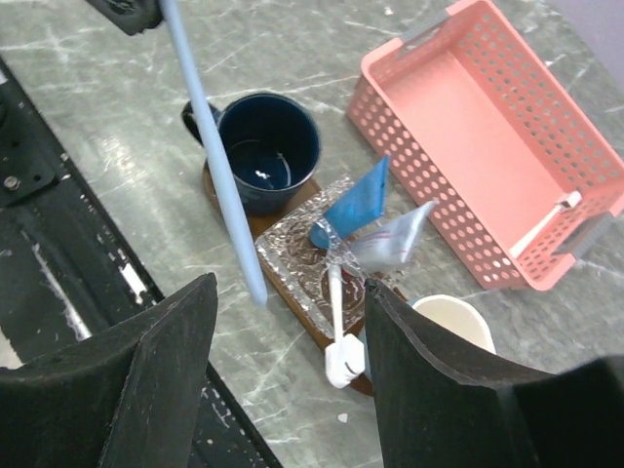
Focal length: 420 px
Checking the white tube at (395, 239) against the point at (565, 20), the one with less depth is the white tube at (395, 239).
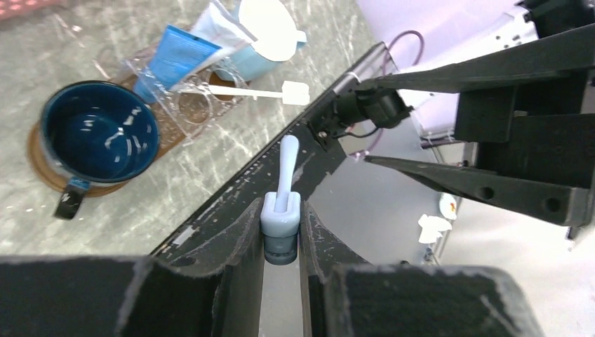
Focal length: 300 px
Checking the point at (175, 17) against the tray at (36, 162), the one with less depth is the tray at (36, 162).
